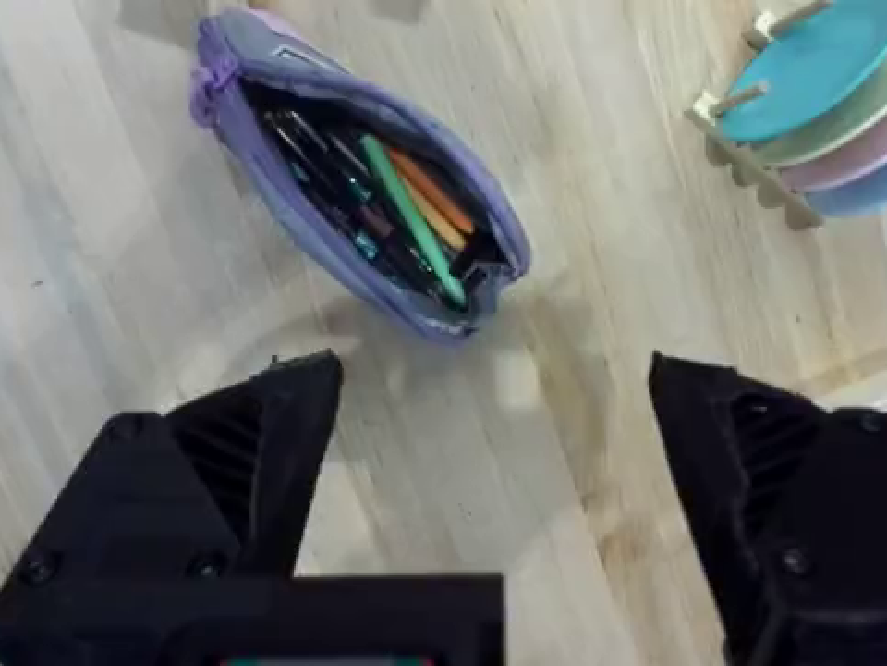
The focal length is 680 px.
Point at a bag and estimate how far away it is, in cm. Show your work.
Location: (261, 71)
Endpoints: (200, 41), (499, 295)
Span in the image = √((499 − 200)² + (295 − 41)²) = 392 px
Physical span ≈ 20.3 cm
Distance = focal length × physical span / span in the image = 680 × 20.3 / 392 = 35.2 cm
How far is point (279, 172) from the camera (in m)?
0.33
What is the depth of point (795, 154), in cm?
38.6
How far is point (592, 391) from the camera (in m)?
0.46
